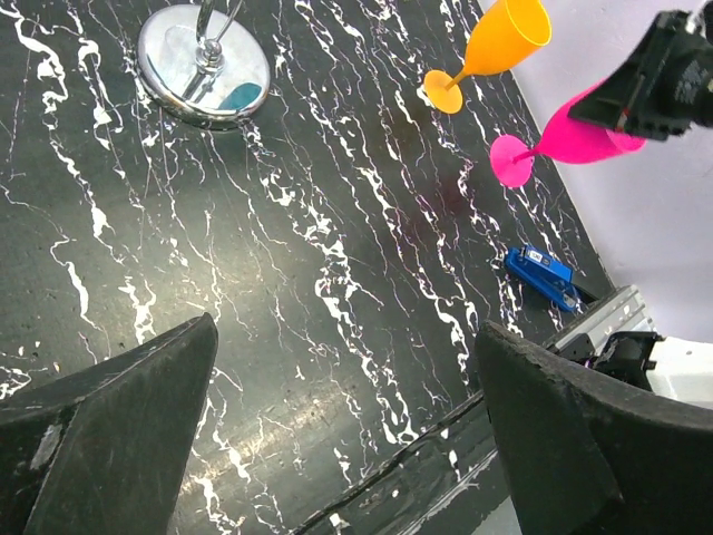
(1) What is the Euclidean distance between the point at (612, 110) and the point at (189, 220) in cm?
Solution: 43.2cm
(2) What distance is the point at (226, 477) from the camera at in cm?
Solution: 40.1cm
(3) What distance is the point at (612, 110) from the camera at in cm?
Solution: 42.1cm
